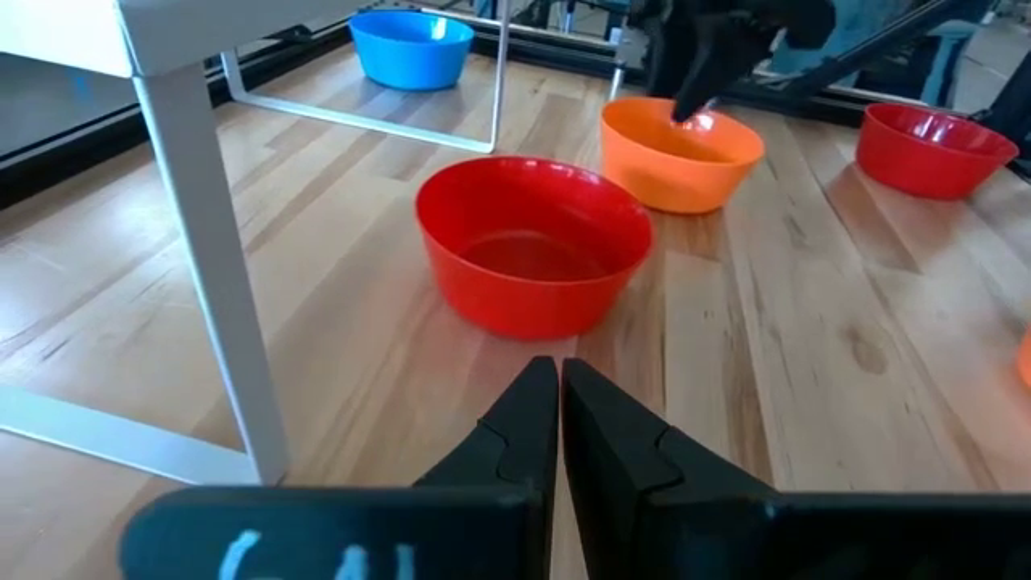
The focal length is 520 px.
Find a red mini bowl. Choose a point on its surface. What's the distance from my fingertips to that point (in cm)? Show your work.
Where the fingertips would meet: pixel (568, 386), depth ≈ 11.0 cm
Red mini bowl: pixel (535, 227), depth ≈ 32.2 cm
Forward = object depth - fingertip depth = 32.2 - 11.0 = 21.2 cm
Right of the fingertips ≈ 0.0 cm
Down from the fingertips ≈ -6.1 cm
Distance = sqrt(forward^2 + right^2 + down^2) = sqrt(21.2^2 + 0.0^2 + (-6.1)^2) = 22.1 cm
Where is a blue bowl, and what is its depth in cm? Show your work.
Pixel: (395, 57)
Edge pixels: (356, 49), (467, 49)
Span in the image = 467 - 356 = 111 px
Real span ≈ 10.7 cm
Distance = focal length * real span / span in the image = 520 * 10.7 / 111 = 50.1 cm
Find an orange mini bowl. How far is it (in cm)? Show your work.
Pixel: (682, 166)
Edge pixels: (602, 138), (745, 176)
Span in the image = sqrt((745 - 602)^2 + (176 - 138)^2) = 148 px
Real span ≈ 10.4 cm
Distance = focal length * real span / span in the image = 520 * 10.4 / 148 = 36.5 cm
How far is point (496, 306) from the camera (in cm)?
24.3
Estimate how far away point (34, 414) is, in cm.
20.2
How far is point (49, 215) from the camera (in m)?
0.298
